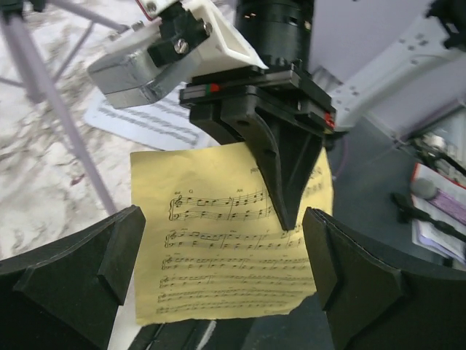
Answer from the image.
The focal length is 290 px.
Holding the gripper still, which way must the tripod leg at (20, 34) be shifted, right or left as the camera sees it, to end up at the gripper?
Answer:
Right
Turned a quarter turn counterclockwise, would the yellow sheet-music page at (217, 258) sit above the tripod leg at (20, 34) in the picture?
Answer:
Yes
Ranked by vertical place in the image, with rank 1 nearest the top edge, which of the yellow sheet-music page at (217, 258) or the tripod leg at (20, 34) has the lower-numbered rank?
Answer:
The tripod leg
